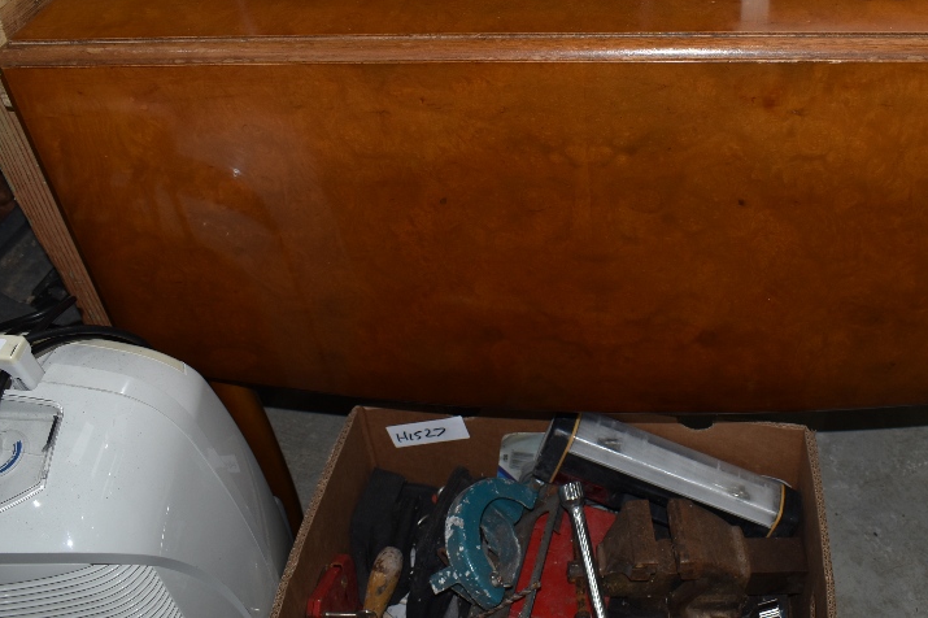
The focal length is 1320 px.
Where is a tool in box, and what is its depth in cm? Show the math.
Position in the image: (661, 475)
Edges: (544, 442), (798, 514)
Apparent span = sqrt((798 - 544)**2 + (514 - 442)**2) = 264 px
True span ~ 24.5 cm
Depth = focal length * true span / apparent span = 1320 * 24.5 / 264 = 122.5 cm
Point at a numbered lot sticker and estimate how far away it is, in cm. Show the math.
Position in the image: (427, 431)
Edges: (388, 434), (466, 427)
Apparent span = sqrt((466 - 388)**2 + (434 - 427)**2) = 78 px
True span ~ 7.7 cm
Depth = focal length * true span / apparent span = 1320 * 7.7 / 78 = 130.3 cm
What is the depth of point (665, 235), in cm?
96.5
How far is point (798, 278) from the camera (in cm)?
98.1
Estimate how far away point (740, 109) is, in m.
0.911
